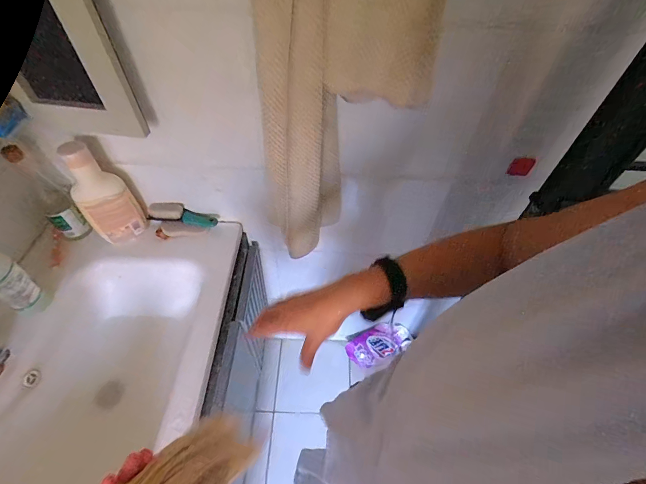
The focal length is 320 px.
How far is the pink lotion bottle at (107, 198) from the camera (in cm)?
71.8
